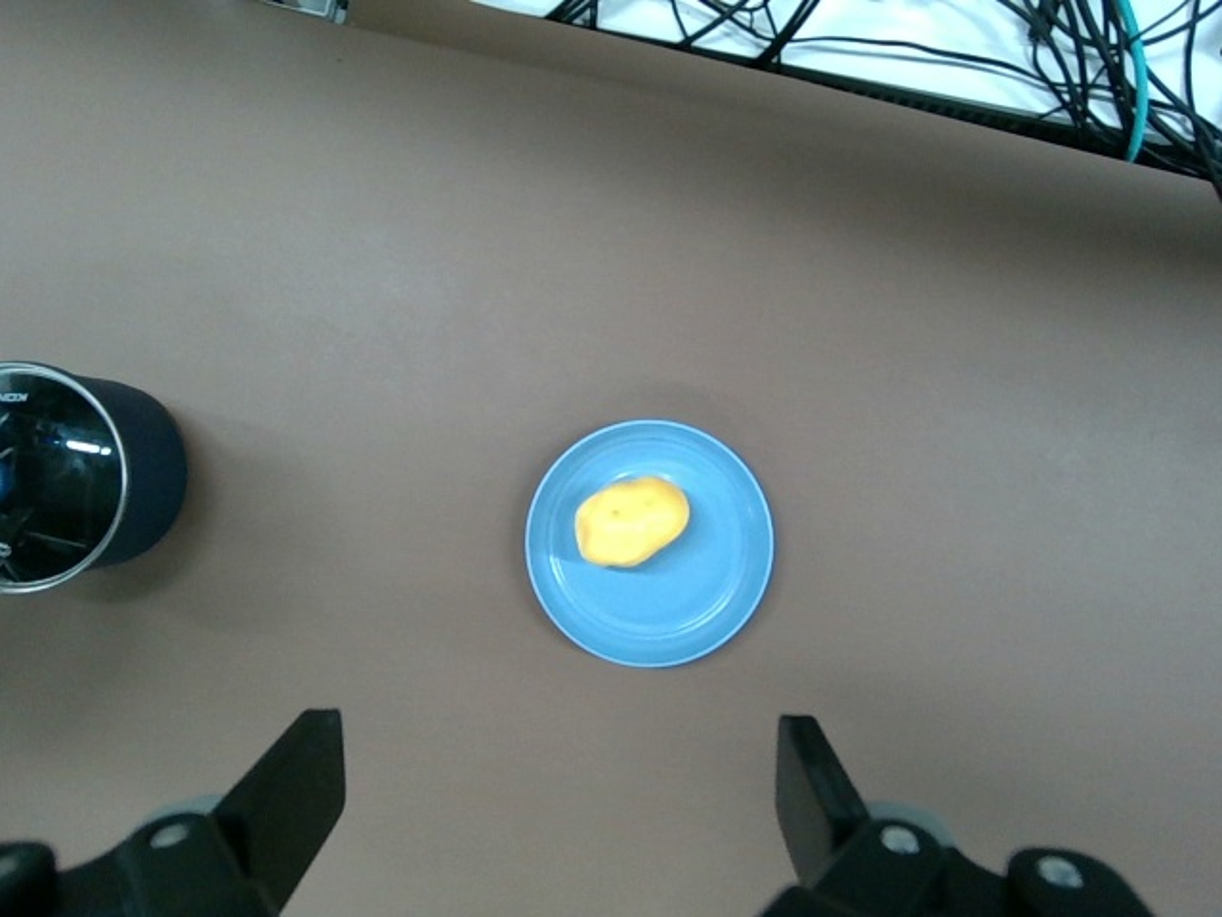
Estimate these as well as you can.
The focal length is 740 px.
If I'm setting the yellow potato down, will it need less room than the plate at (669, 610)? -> Yes
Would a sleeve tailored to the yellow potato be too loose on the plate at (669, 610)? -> No
